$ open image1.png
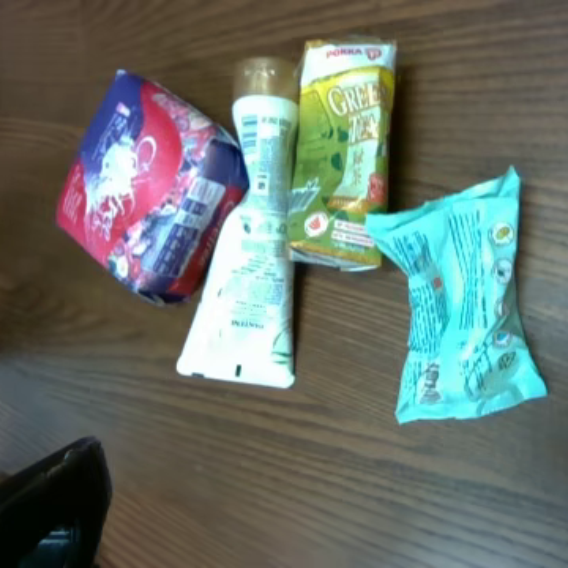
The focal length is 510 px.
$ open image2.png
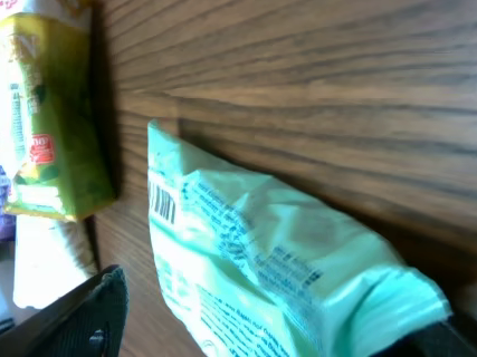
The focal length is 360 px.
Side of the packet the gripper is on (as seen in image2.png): right
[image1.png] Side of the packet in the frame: right.
